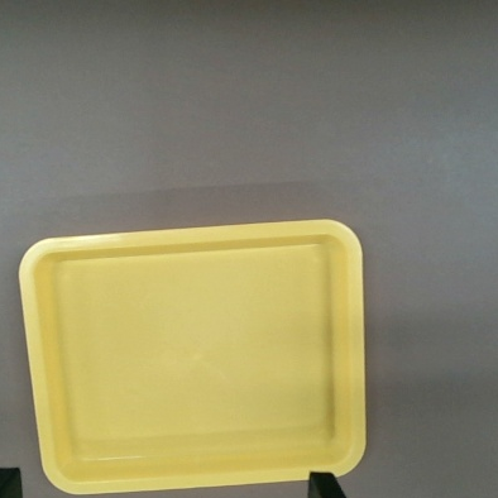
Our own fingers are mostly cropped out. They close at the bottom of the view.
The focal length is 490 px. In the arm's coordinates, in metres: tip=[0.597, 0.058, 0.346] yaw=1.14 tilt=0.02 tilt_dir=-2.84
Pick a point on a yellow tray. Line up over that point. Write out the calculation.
Yellow tray: at (195, 354)
Where the gripper would land: (192, 328)
Error right in the picture: about 0.002 m
Error up in the picture: about -0.028 m
Picture right, in the arm's axes = (cos(yaw), sin(yaw)) = (cos(1.14), sin(1.14)) = (0.418, 0.909)
Picture up, in the arm's axes = (-sin(yaw), cos(yaw)) = (-0.909, 0.418)
Move = error right * picture right + error up * picture up = 0.002 * (0.418, 0.909) + (-0.028) * (-0.909, 0.418) = (0.026, -0.010) m
Goal = tip + move = (0.597, 0.058) + (0.026, -0.010) = (0.623, 0.048) m
Length of the move = sqrt(0.026^2 + (-0.010)^2) = 0.028 m
Lined up before moving (within 0.02 m)? 0.028 >= 0.02, so no
